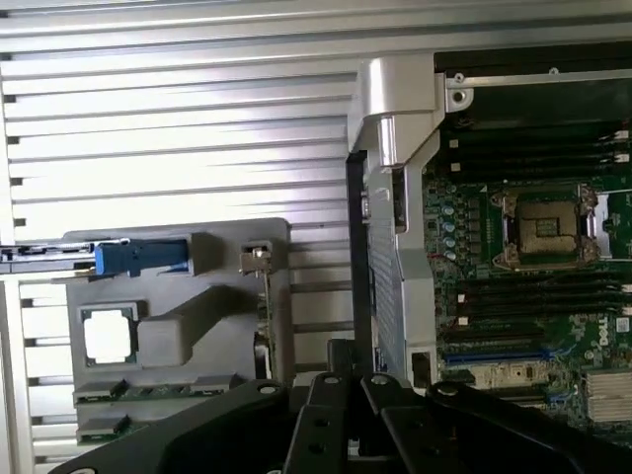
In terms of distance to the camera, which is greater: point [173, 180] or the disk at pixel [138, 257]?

point [173, 180]

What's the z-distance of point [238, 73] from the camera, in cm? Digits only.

37.2

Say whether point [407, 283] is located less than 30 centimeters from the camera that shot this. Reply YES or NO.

YES

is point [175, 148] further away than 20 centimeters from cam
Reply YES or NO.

YES

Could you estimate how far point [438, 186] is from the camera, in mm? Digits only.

355

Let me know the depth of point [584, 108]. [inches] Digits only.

11.5

